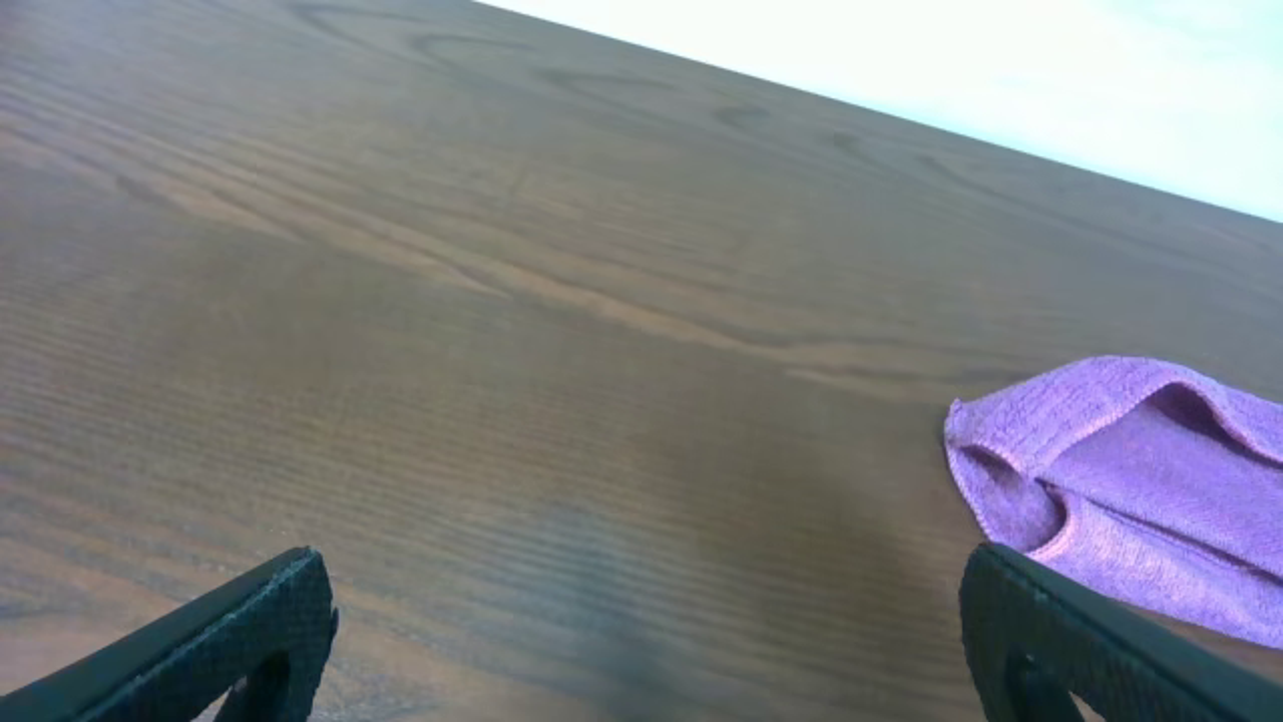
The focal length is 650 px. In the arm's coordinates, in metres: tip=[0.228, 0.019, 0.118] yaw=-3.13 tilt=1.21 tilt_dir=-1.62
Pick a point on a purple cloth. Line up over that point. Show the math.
Purple cloth: pixel (1115, 458)
Spot straight below the gripper: below the image
Gap right in the image ≈ 0.227 m
Gap up in the image ≈ 0.125 m
Image right, in the arm's axes = (cos(yaw), sin(yaw)) = (cos(-3.13), sin(-3.13)) = (-1.000, -0.012)
Image up, in the arm's axes = (-sin(yaw), cos(yaw)) = (0.012, -1.000)
Move = gap right × image right + gap up × image up = 0.227 × (-1.000, -0.012) + 0.125 × (0.012, -1.000) = (-0.226, -0.128) m
Target = tip + move = (0.228, 0.019) + (-0.226, -0.128) = (0.002, -0.109) m
Distance to move = √((-0.226)² + (-0.128)²) = 0.260 m
Lined up before moving (within 0.02 m)? 0.260 ≥ 0.02, so no
